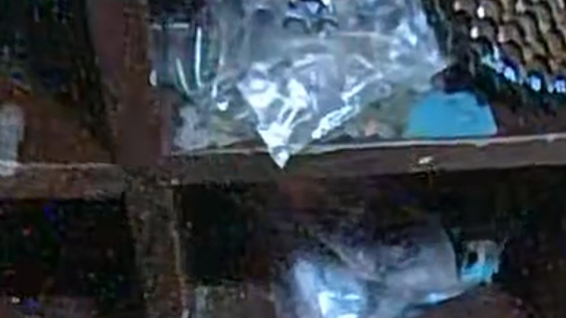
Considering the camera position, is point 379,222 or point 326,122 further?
point 379,222

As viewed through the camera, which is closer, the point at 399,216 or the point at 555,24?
the point at 555,24

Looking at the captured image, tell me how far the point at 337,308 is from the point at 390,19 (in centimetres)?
22.6

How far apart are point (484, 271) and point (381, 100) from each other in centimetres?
24.6

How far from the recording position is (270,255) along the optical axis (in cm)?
57.1

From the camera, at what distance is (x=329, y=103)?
36.4 cm

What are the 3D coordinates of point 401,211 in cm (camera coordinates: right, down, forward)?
(6.3, 2.8, 53.1)

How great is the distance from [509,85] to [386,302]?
0.695ft

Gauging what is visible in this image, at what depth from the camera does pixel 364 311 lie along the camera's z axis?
1.816ft

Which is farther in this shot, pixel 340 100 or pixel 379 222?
pixel 379 222

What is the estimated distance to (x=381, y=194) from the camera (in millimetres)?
531

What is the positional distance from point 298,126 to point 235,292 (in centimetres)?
23.9

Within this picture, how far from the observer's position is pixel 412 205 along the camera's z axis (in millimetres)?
530

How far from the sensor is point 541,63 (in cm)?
37.3

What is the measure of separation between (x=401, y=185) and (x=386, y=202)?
0.012 m

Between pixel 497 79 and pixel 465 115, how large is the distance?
0.020 meters

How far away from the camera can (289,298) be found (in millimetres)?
567

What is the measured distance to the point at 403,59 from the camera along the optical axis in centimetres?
37.4

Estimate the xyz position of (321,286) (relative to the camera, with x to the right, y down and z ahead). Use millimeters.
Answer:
(22, 71, 554)

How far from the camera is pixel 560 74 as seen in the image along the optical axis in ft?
1.244

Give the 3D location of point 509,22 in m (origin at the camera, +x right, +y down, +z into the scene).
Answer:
(0.084, -0.051, 0.366)
